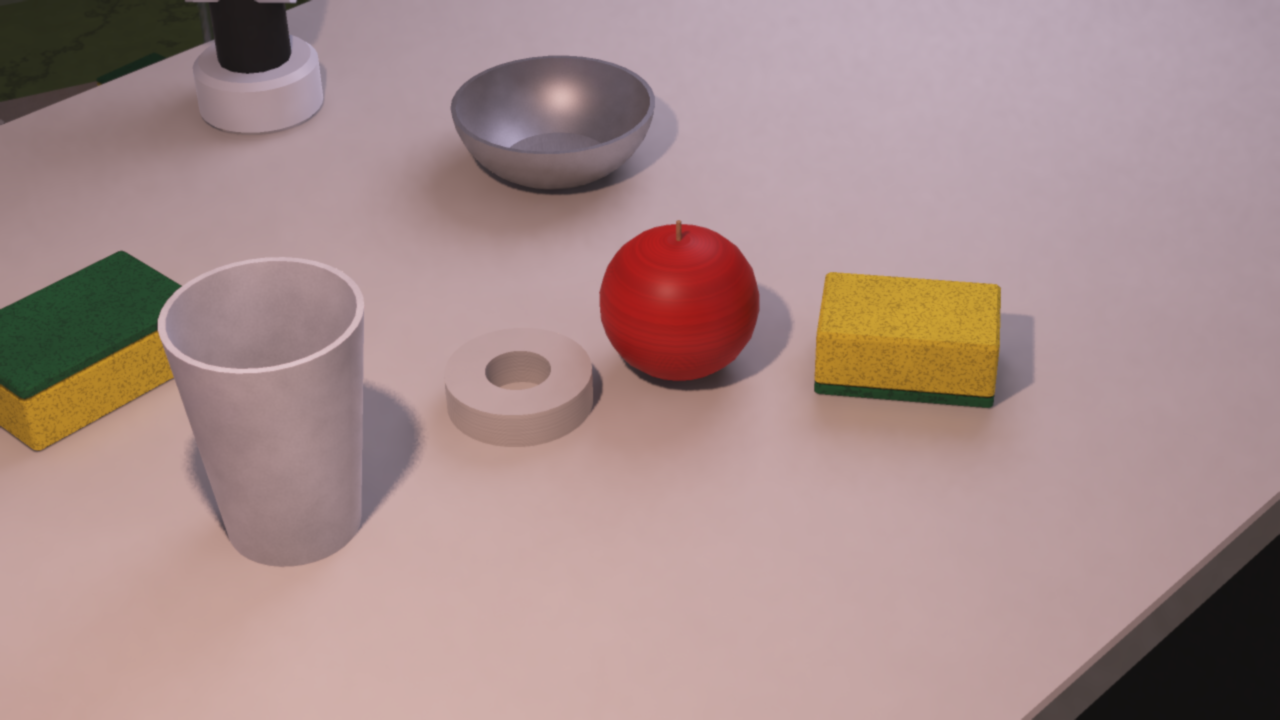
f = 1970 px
From where the picture was taken, the sponge seen at <81, 348> is about 936 millimeters away.
The estimated depth of the point at <1109, 699> from the camera is 1784 millimeters.
From the viewpoint of this photo, the bowl seen at <553, 119> is 1166 millimeters away.
For the point at <1113, 254> versus the cup seen at <275, 415>, the deeper object is the point at <1113, 254>.
Between the point at <76, 5> and the point at <781, 492>, the lens is nearest to the point at <781, 492>.
